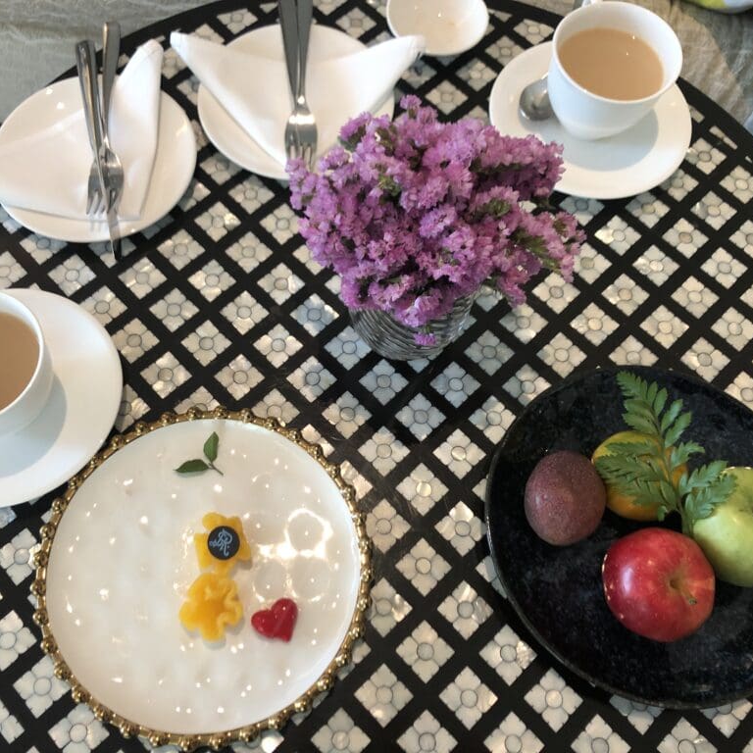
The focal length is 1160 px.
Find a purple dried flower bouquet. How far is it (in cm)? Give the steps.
Pixel: (431, 213)
Endpoints: (291, 205), (575, 219)
Apparent size = √((575 - 291)² + (219 - 205)²) = 284 px
Actual size ≈ 16.7 cm
Distance from the camera = focal length × actual size / apparent size = 1160 × 16.7 / 284 = 68.2 cm
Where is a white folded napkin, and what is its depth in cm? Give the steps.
Pixel: (272, 86)
Endpoints: (203, 84), (394, 84)
Apparent size = 394 - 203 = 191 px
Actual size ≈ 14.8 cm
Distance from the camera = focal length × actual size / apparent size = 1160 × 14.8 / 191 = 89.9 cm
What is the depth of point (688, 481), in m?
0.75
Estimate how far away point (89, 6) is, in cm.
120.4
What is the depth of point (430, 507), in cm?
80.6
